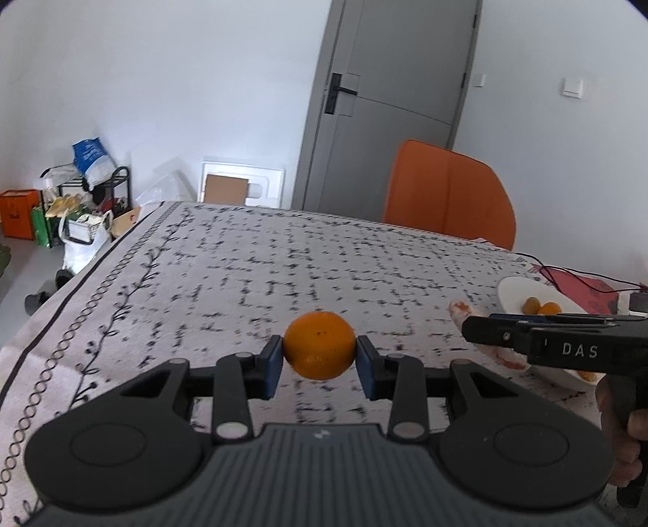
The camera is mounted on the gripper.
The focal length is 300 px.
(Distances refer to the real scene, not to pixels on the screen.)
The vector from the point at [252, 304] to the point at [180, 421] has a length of 203 mm.
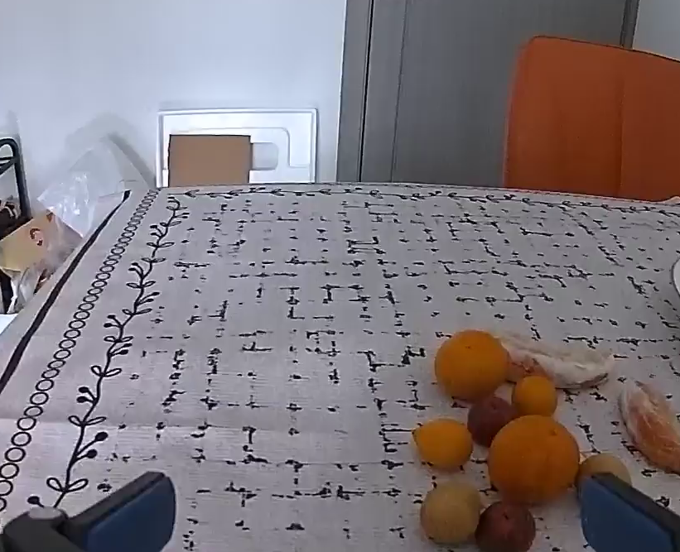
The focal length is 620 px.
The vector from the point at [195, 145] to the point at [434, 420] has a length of 1590 mm.
